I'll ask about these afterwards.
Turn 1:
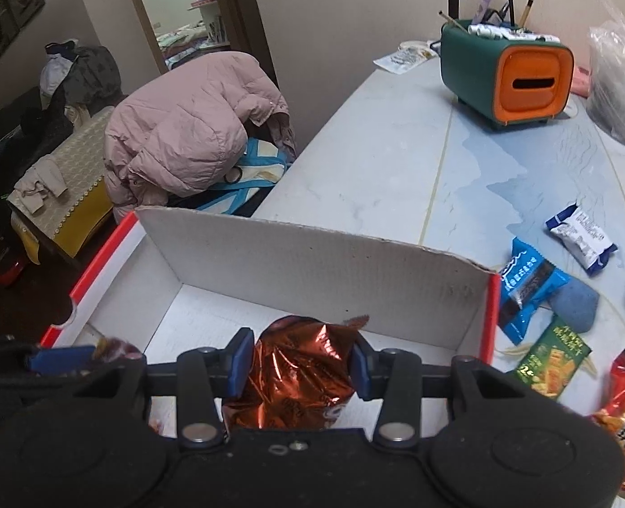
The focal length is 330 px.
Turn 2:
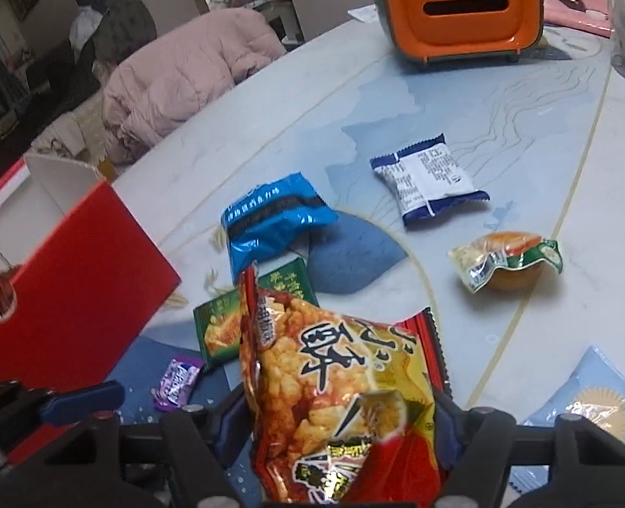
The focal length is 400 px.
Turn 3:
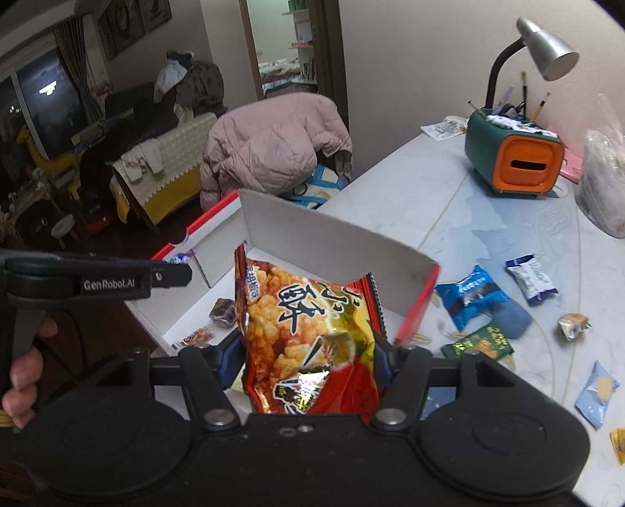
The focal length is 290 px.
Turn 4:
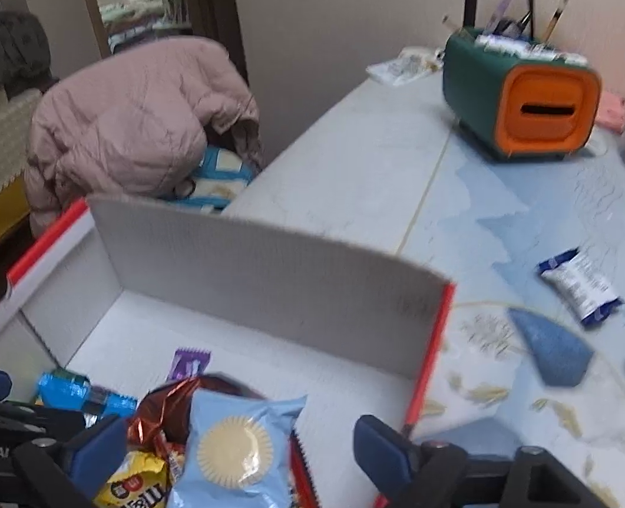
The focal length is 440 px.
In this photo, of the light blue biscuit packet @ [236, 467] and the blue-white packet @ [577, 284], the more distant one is the blue-white packet.
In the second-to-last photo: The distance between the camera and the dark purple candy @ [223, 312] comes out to 14 inches.
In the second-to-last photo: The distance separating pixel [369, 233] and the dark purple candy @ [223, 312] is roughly 8 inches.
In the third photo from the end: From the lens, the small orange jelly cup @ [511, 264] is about 8 inches away.
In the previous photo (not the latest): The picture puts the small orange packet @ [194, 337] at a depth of 13 inches.
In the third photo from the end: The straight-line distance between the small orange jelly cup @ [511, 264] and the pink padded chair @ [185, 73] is 37 inches.
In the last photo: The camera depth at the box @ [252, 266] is 12 inches.
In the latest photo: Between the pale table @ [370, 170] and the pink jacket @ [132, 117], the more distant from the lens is the pink jacket.
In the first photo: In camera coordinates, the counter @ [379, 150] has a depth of 17 inches.
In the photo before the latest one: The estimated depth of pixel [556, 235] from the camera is 16 inches.
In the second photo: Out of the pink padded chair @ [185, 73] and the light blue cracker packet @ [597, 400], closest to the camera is the light blue cracker packet.
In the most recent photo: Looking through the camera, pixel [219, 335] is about 13 inches away.
